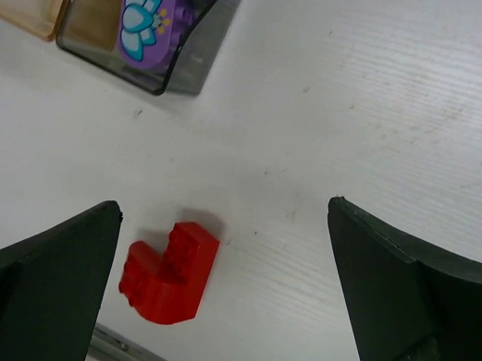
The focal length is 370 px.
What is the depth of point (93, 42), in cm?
25.6
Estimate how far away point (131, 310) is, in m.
0.300
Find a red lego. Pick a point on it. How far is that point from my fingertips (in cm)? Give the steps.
Where the fingertips would meet: pixel (223, 206), depth ≈ 14.9 cm
Red lego: pixel (163, 286), depth ≈ 24.4 cm
Ahead = object depth − fingertip depth = 24.4 − 14.9 = 9.5 cm
Right of the fingertips ≈ -4.3 cm
Down from the fingertips ≈ 6.6 cm
Straight-line distance = √(ahead² + right² + down²) = √(9.5² + (-4.3)² + 6.6²) = 12.3 cm
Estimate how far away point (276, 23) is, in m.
0.250
